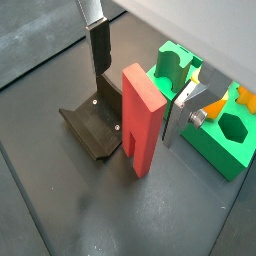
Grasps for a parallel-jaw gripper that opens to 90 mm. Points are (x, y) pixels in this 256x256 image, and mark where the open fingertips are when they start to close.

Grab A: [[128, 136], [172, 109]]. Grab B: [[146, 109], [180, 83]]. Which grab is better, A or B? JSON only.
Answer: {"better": "A", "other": "finger_hits_object"}

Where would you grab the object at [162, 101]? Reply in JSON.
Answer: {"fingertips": [[117, 86], [165, 134]]}

